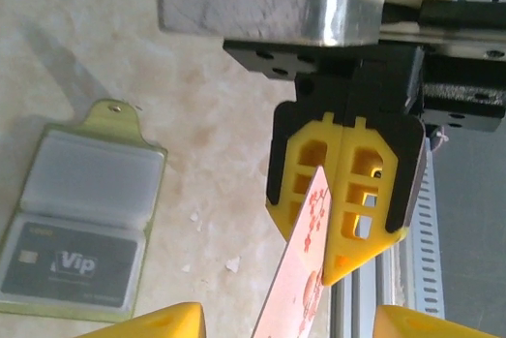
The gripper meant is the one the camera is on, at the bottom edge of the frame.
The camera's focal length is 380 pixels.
**Question:** Please identify which of the card holder at (75, 230) and the pink credit card at (298, 278) is closest to the gripper fingertips.
**Answer:** the pink credit card

